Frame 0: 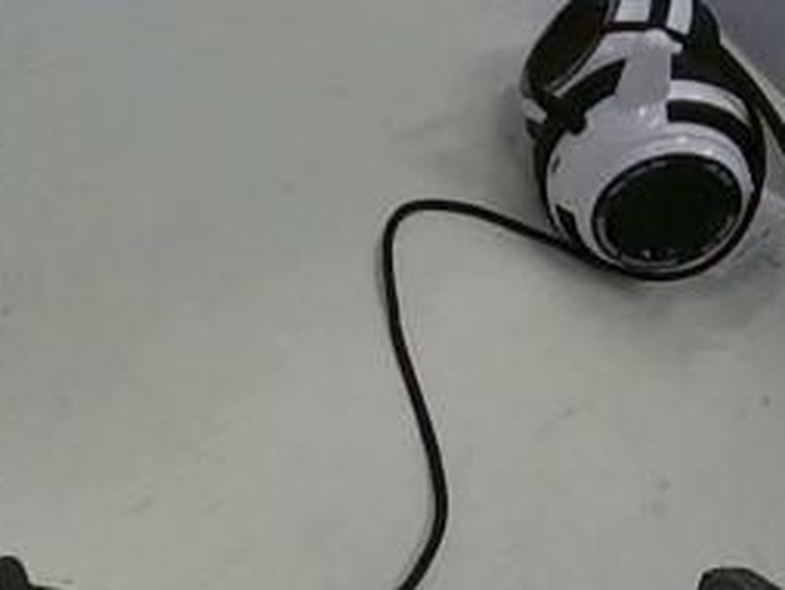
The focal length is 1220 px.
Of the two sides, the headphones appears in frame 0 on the right.
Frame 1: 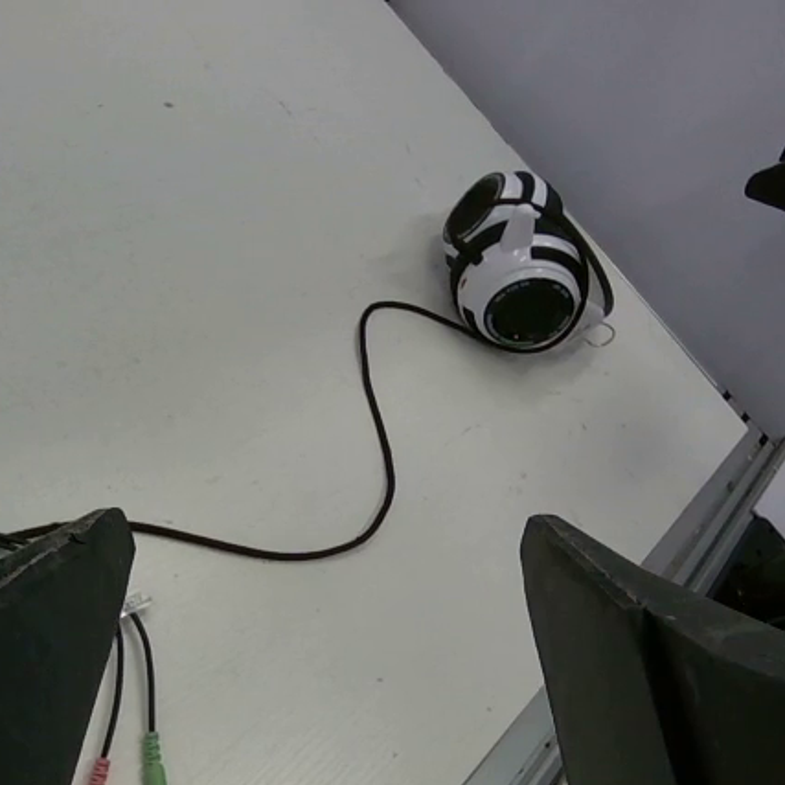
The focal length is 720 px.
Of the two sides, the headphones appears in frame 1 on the right.
